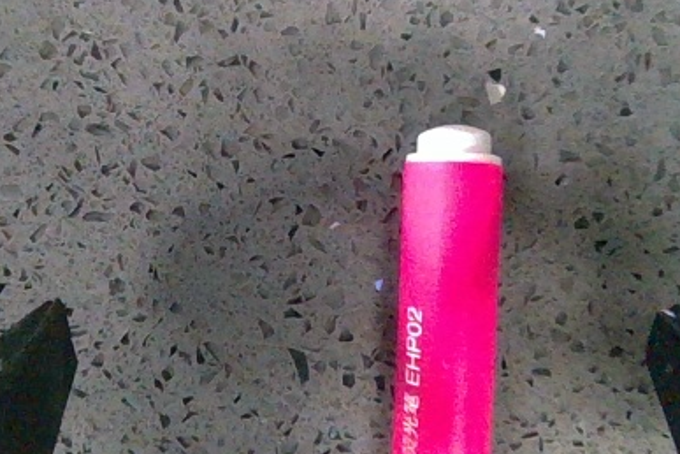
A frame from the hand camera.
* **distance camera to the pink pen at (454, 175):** 0.101 m
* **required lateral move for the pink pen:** right
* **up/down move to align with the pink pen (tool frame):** up 0.018 m
